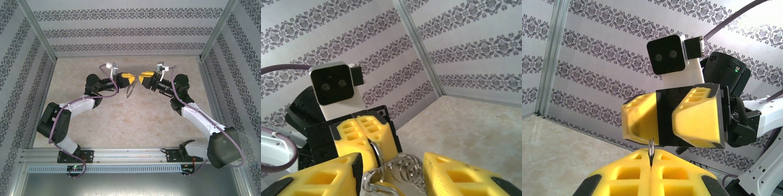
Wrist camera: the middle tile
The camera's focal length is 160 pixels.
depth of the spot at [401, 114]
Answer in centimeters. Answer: About 85.6 cm
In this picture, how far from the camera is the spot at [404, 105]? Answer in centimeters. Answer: About 85.7 cm
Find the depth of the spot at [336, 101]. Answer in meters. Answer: About 0.188 m
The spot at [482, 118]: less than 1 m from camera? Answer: Yes
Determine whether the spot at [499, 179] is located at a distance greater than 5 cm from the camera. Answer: Yes
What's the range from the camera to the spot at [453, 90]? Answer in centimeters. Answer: About 82.8 cm
